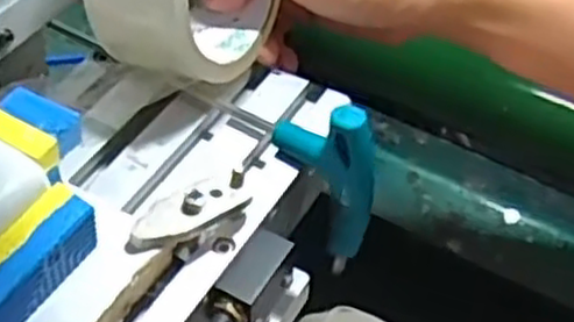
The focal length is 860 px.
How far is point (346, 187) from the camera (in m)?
0.39
